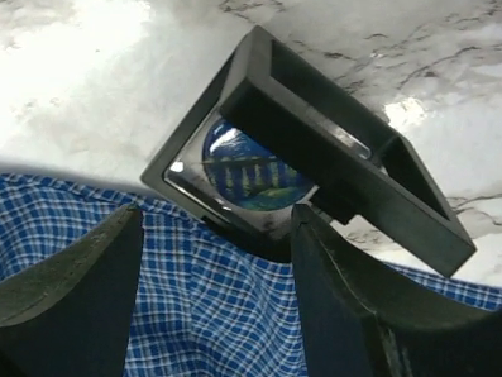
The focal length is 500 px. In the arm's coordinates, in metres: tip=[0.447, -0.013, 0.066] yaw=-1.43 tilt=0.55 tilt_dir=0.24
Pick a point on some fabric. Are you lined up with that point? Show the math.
Fabric: at (215, 376)
Spot straight below the gripper: (222, 183)
Error right in the image: about -0.008 m
Error up in the image: about -0.106 m
Image right, in the arm's axes = (cos(yaw), sin(yaw)) = (cos(-1.43), sin(-1.43)) = (0.140, -0.990)
Image up, in the arm's axes = (-sin(yaw), cos(yaw)) = (0.990, 0.140)
Move = error right * image right + error up * image up = -0.008 * (0.140, -0.990) + (-0.106) * (0.990, 0.140) = (-0.106, -0.007) m
Target = tip + move = (0.447, -0.013) + (-0.106, -0.007) = (0.341, -0.020) m
Distance to move = sqrt((-0.106)^2 + (-0.007)^2) = 0.106 m
Lined up (within 0.02 m)? 0.106 >= 0.02, so no
